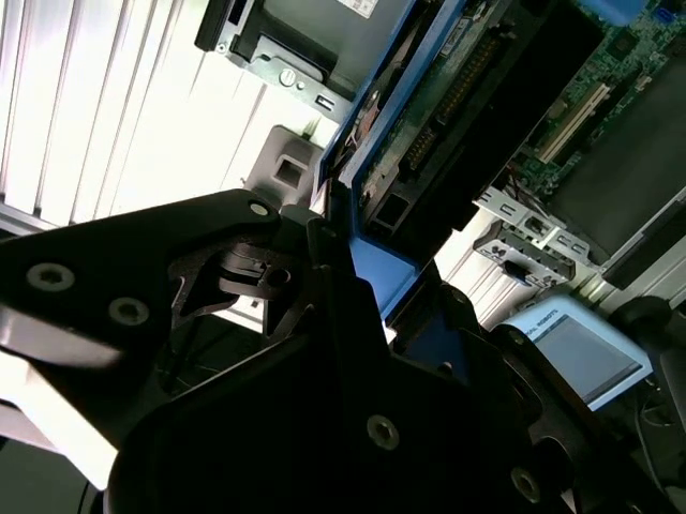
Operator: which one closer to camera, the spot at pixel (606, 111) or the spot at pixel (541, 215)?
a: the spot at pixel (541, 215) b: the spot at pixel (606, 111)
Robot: a
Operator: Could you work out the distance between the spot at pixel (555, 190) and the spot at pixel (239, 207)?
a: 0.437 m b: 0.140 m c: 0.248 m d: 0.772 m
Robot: a
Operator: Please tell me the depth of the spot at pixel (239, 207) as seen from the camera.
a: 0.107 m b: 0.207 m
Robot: a
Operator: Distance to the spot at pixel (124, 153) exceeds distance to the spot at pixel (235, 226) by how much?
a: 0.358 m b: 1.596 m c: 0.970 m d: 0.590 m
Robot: a
